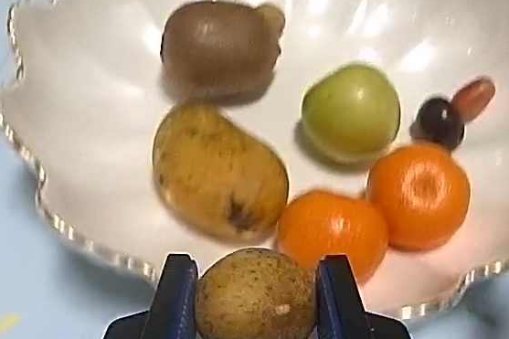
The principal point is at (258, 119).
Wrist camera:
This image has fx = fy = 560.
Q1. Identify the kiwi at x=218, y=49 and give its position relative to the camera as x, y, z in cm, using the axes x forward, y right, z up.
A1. (27.6, -1.8, 3.9)

